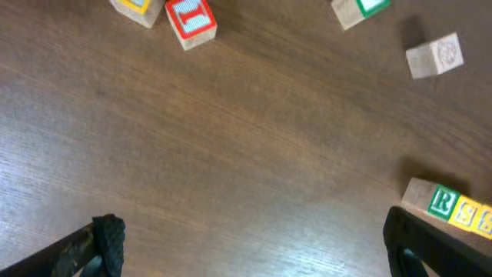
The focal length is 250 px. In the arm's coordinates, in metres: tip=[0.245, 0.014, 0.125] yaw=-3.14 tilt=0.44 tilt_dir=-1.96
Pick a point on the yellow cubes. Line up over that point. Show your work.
Yellow cubes: pixel (470, 214)
Going straight down, the gripper lands at: (218, 167)
Offset right in the image: about 0.253 m
Offset up in the image: about -0.048 m
Image right, in the arm's axes = (cos(yaw), sin(yaw)) = (cos(-3.14), sin(-3.14)) = (-1.000, -0.002)
Image up, in the arm's axes = (-sin(yaw), cos(yaw)) = (0.002, -1.000)
Move = offset right * image right + offset up * image up = 0.253 * (-1.000, -0.002) + (-0.048) * (0.002, -1.000) = (-0.253, 0.047) m
Goal = tip + move = (0.245, 0.014) + (-0.253, 0.047) = (-0.008, 0.061) m
Distance to move = sqrt((-0.253)^2 + 0.047^2) = 0.257 m
Already lined up (within 0.02 m)? 0.257 >= 0.02, so no
